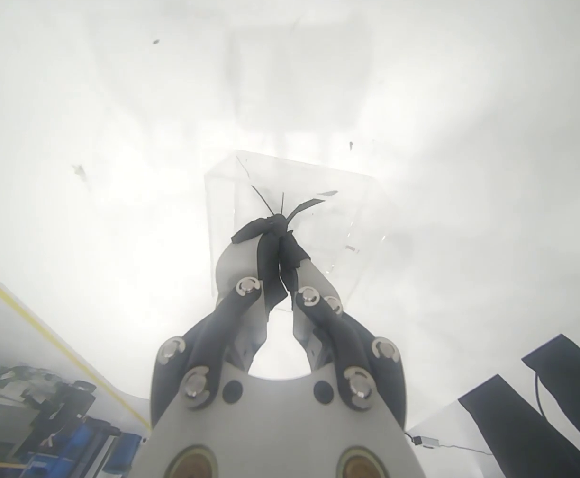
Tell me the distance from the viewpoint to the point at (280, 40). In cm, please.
About 10.1 centimetres.
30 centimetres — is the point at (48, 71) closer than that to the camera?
Yes.
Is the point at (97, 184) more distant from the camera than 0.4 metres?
No.
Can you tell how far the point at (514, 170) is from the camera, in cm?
About 12.8 centimetres.
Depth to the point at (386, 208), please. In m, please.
About 0.147 metres.
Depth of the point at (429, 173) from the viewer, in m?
About 0.132 metres.
